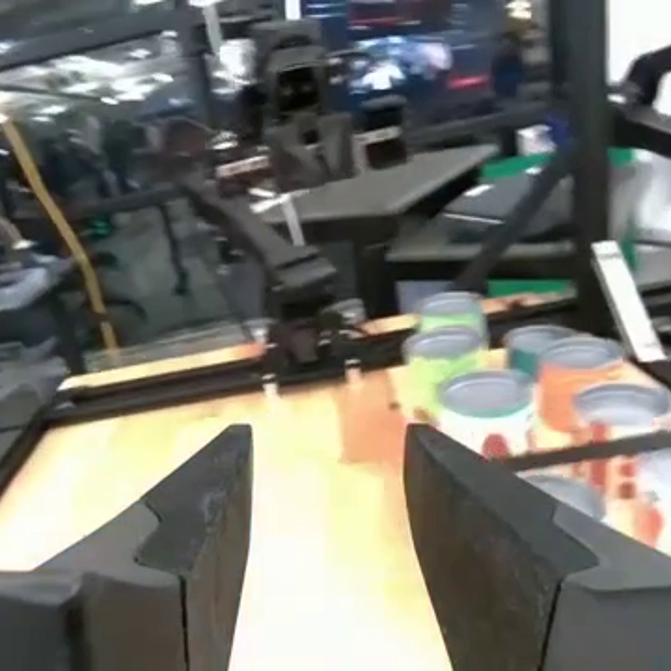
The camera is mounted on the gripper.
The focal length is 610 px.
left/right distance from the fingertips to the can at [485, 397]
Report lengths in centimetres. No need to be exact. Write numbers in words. Right: fourteen centimetres.
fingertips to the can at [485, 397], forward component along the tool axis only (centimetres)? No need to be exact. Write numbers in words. Twenty-nine centimetres.
